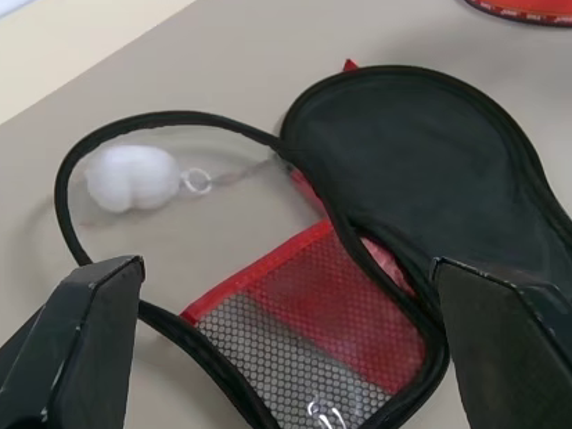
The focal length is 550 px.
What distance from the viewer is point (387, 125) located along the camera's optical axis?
409mm

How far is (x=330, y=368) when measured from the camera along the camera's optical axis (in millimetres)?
274

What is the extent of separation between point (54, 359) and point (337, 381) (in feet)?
0.733

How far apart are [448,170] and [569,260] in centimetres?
9.4

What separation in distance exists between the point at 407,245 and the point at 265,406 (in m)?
0.135

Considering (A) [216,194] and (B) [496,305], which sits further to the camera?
(A) [216,194]

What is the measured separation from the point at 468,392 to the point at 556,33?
488 millimetres

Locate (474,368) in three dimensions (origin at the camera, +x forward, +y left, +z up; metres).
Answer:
(0.089, -0.030, -0.025)

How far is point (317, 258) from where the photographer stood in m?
0.317

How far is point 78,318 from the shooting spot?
0.069 meters

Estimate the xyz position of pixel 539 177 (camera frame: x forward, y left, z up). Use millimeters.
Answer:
(368, -165, 24)

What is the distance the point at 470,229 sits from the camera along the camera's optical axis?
34.4 centimetres

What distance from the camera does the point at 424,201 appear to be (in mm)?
359

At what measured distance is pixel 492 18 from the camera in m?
0.518

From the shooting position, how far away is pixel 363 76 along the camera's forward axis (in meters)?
0.450

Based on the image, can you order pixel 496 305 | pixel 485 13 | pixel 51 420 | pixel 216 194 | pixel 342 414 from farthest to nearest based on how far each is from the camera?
pixel 485 13, pixel 216 194, pixel 342 414, pixel 496 305, pixel 51 420

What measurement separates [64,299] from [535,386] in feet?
0.207

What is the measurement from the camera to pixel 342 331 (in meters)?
0.287

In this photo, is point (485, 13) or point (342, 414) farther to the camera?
point (485, 13)

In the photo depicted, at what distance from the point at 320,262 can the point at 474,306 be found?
225mm

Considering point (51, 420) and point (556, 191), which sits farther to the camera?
point (556, 191)

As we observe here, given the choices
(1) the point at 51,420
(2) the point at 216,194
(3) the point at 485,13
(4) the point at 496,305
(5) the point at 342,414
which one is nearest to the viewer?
(1) the point at 51,420

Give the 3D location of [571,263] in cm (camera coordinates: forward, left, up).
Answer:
(32.5, -16.4, -2.9)
